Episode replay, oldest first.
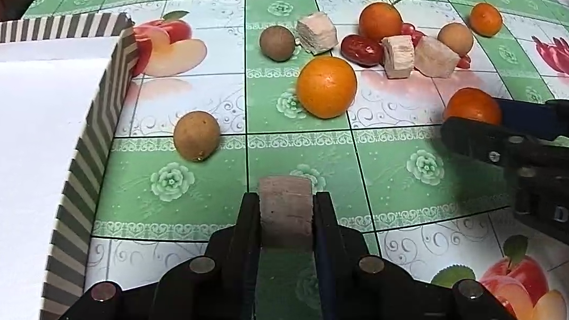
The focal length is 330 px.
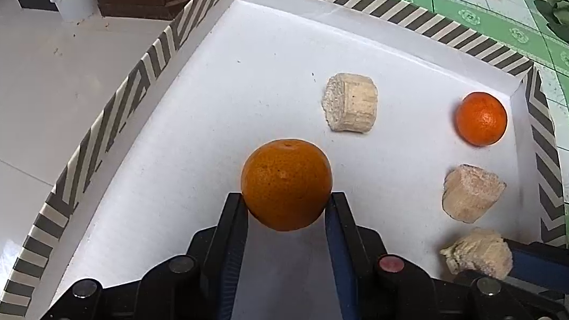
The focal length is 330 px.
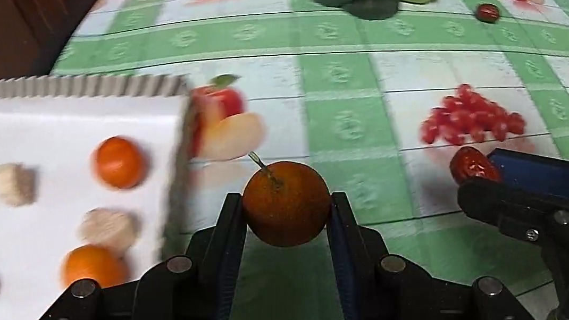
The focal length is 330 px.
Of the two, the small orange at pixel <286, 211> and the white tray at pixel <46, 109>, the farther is the white tray.
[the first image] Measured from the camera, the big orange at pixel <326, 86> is 167 millimetres away.
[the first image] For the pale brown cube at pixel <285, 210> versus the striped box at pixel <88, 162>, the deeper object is the striped box.
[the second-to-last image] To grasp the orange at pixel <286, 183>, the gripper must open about 33 millimetres.
